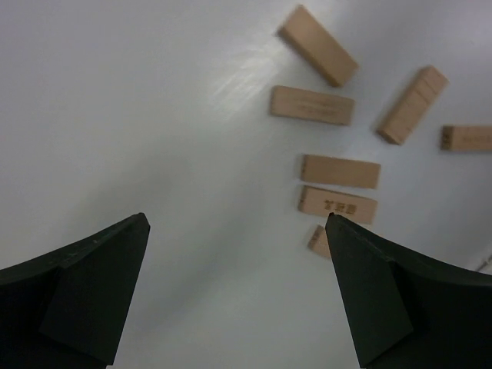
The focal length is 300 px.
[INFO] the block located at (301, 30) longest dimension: 75 mm.
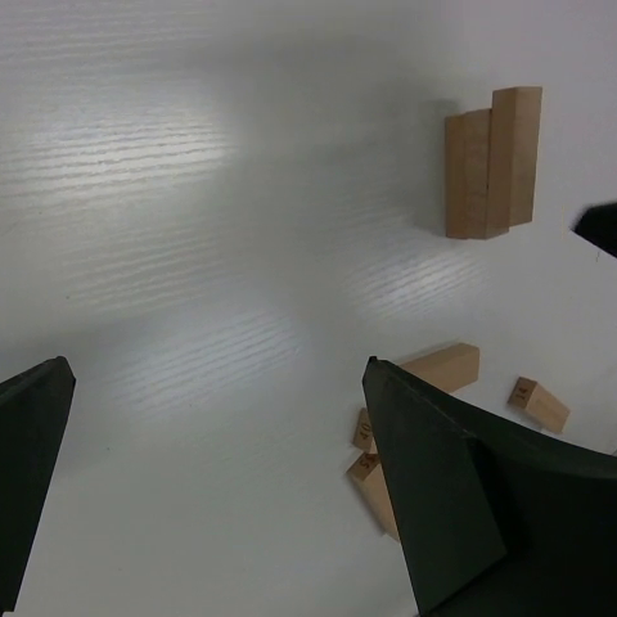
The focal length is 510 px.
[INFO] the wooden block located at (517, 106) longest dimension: 72 mm.
